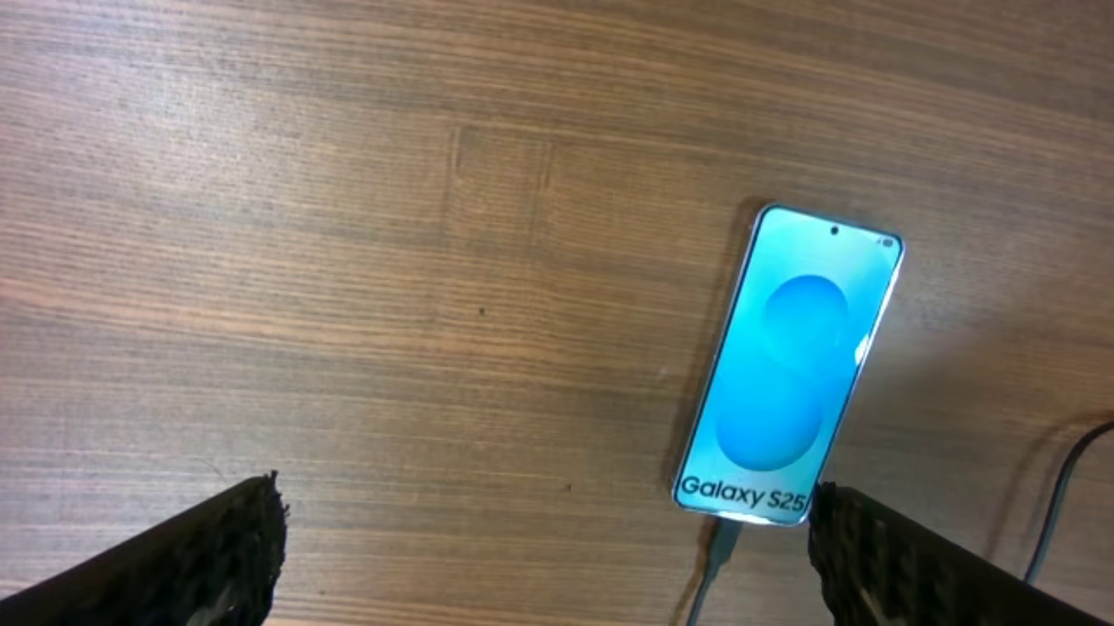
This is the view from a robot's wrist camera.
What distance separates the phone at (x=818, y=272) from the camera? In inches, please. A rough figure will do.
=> 10 in
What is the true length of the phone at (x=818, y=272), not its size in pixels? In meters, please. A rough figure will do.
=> 0.15 m
